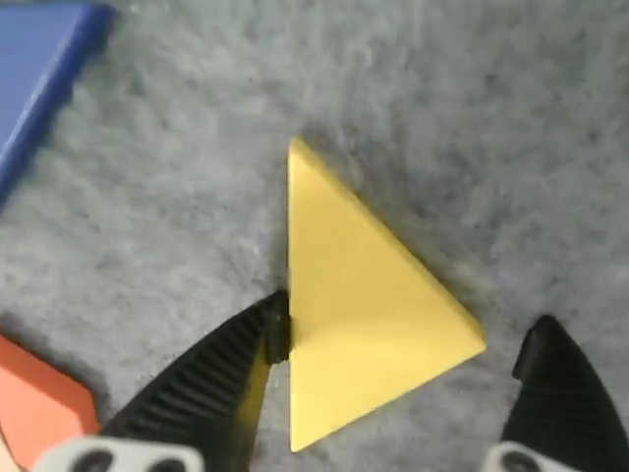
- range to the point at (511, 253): 109 mm
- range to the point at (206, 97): 95 mm
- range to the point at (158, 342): 129 mm
